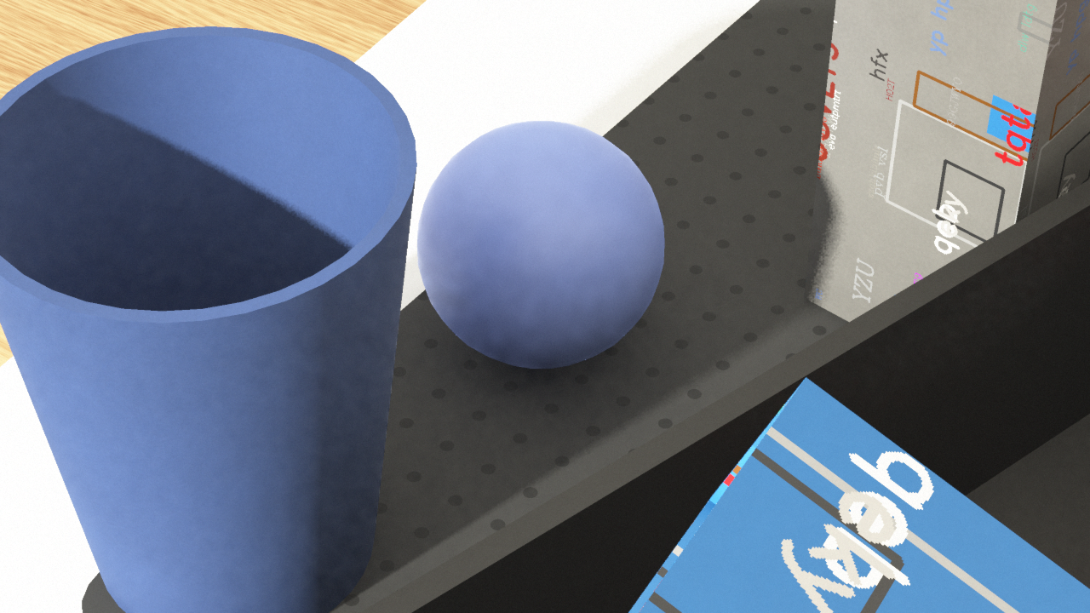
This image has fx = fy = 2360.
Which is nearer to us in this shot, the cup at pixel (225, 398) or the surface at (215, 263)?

cup at pixel (225, 398)

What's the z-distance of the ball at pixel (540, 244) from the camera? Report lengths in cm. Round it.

51

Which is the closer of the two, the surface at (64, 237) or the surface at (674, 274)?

surface at (64, 237)

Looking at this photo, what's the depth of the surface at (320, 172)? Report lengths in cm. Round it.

48

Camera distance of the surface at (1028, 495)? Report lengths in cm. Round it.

52

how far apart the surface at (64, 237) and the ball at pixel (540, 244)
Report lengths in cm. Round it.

10

